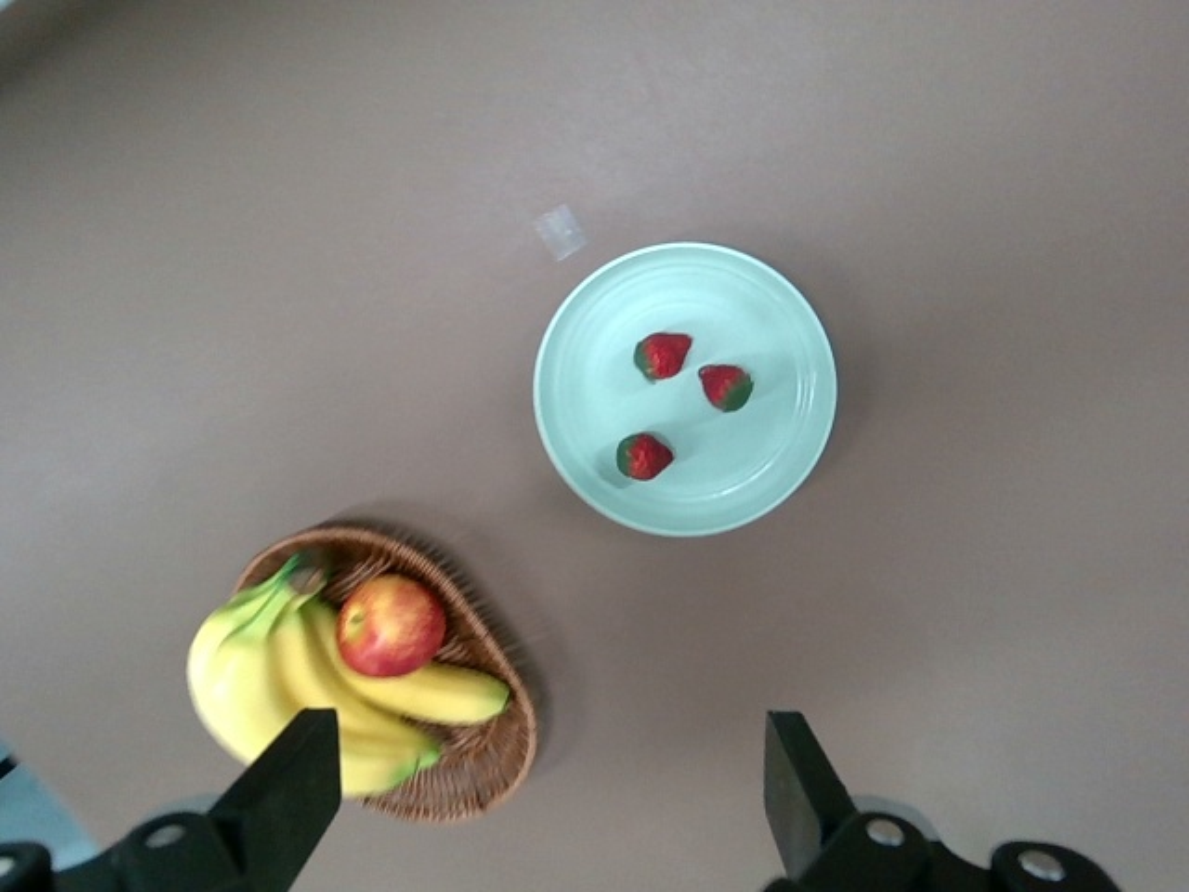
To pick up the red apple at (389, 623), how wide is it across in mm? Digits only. 77
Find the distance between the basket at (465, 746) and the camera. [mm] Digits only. 601
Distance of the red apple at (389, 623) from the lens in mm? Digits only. 501
